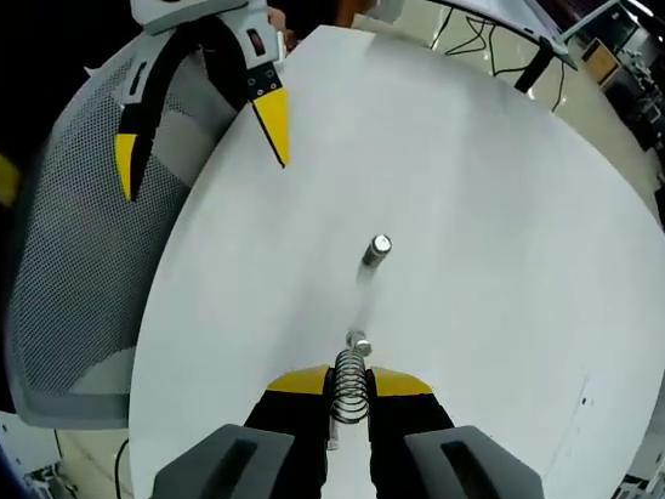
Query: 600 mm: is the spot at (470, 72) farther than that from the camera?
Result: No.
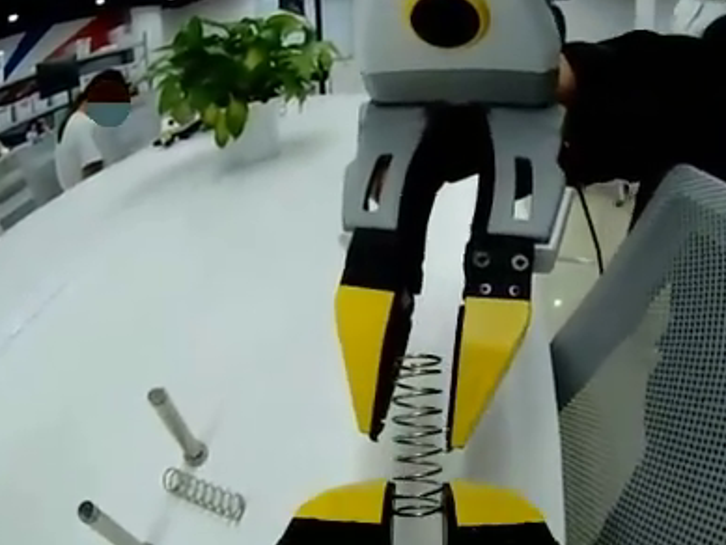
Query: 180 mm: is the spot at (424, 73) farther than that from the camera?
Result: No.
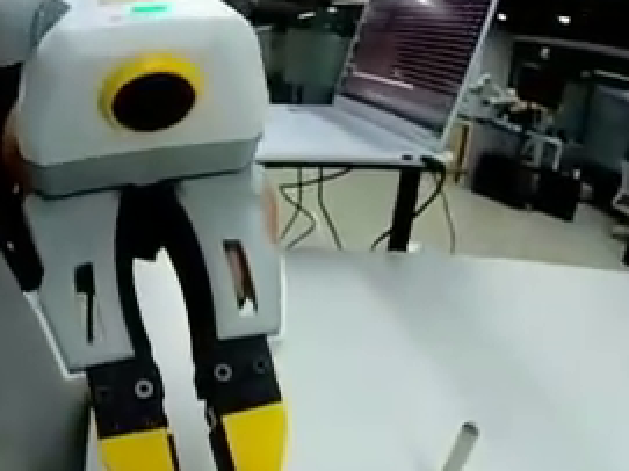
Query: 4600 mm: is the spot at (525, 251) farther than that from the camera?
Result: No.
